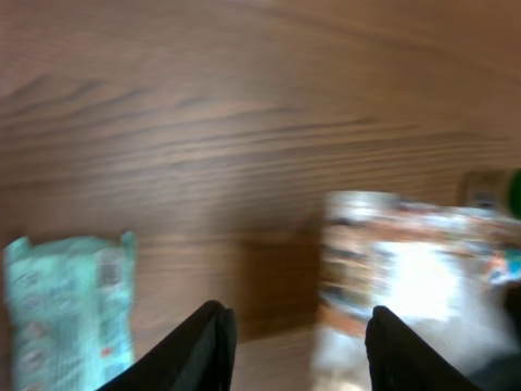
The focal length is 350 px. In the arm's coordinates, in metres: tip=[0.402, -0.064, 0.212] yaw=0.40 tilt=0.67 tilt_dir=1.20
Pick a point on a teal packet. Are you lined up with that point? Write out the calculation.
Teal packet: pixel (71, 275)
Where the gripper would land, going straight down: (165, 236)
Gap right in the picture ≈ -0.065 m
Gap up in the picture ≈ -0.021 m
Picture right, in the arm's axes = (cos(yaw), sin(yaw)) = (cos(0.40), sin(0.40)) = (0.921, 0.389)
Picture up, in the arm's axes = (-sin(yaw), cos(yaw)) = (-0.389, 0.921)
Move = gap right × picture right + gap up × picture up = -0.065 × (0.921, 0.389) + (-0.021) × (-0.389, 0.921) = (-0.052, -0.045) m
New position = tip + move = (0.402, -0.064) + (-0.052, -0.045) = (0.350, -0.109) m
Length of the move = √((-0.052)² + (-0.045)²) = 0.069 m
Lined up (within 0.02 m)? 0.069 ≥ 0.02, so no
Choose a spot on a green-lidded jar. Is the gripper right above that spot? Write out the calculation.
Green-lidded jar: pixel (517, 191)
Where the gripper would land, going straight down: (165, 236)
Gap right in the picture ≈ 0.370 m
Gap up in the picture ≈ 0.043 m
Picture right, in the arm's axes = (cos(yaw), sin(yaw)) = (cos(0.40), sin(0.40)) = (0.921, 0.389)
Picture up, in the arm's axes = (-sin(yaw), cos(yaw)) = (-0.389, 0.921)
Move = gap right × picture right + gap up × picture up = 0.370 × (0.921, 0.389) + 0.043 × (-0.389, 0.921) = (0.324, 0.184) m
New position = tip + move = (0.402, -0.064) + (0.324, 0.184) = (0.726, 0.120) m
Length of the move = √(0.324² + 0.184²) = 0.373 m
Lined up (within 0.02 m)? 0.373 ≥ 0.02, so no
